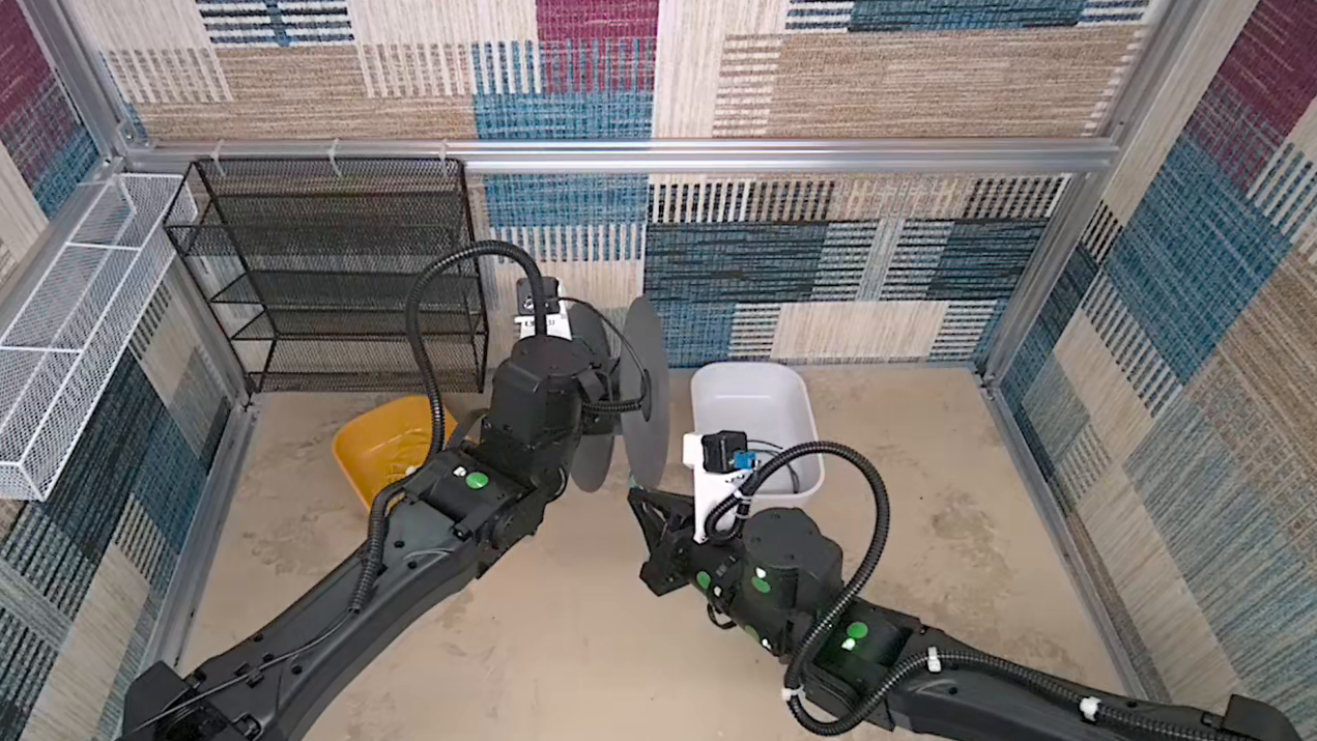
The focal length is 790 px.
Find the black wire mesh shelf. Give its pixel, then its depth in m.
(319, 276), 1.124 m
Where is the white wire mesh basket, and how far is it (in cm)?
(18, 427), 71.7 cm
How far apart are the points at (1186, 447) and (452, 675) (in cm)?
88.0
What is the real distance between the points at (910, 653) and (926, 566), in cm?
50.3
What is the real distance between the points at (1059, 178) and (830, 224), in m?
0.298
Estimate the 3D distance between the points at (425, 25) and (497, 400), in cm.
54.1
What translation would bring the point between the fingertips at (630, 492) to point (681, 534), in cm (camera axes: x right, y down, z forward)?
3.7, 2.9, -9.7
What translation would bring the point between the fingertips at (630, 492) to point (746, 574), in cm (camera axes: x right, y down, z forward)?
7.8, 5.3, -15.9
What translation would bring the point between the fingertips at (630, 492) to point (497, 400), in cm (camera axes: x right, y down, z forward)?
-10.4, -7.6, -18.7
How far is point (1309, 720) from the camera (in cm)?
73.7
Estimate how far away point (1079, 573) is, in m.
1.059
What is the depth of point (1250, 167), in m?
0.789
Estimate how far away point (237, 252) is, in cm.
105.4
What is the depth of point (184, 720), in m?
0.474
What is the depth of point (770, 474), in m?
0.637
